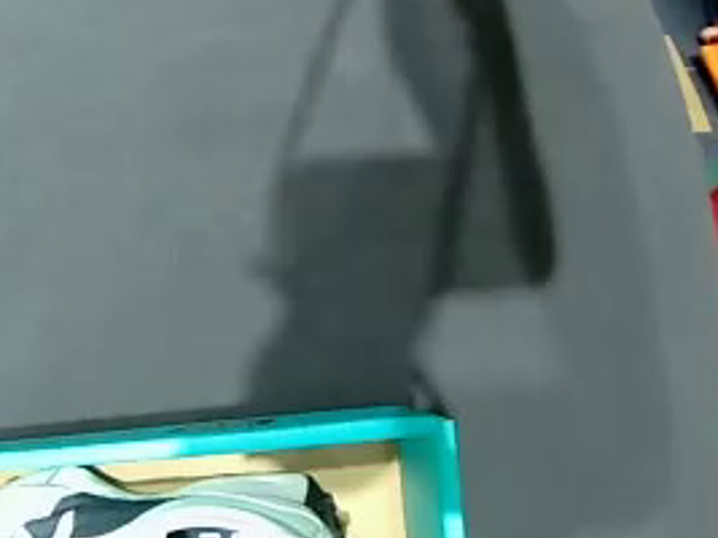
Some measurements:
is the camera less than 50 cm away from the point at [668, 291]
Yes.
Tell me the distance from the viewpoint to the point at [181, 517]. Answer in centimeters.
25.5 cm.
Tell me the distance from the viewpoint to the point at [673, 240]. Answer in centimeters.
40.8 cm.
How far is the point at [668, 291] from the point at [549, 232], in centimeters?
10.9 cm.
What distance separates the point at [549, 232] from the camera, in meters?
0.401 m.
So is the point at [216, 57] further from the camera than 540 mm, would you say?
No.
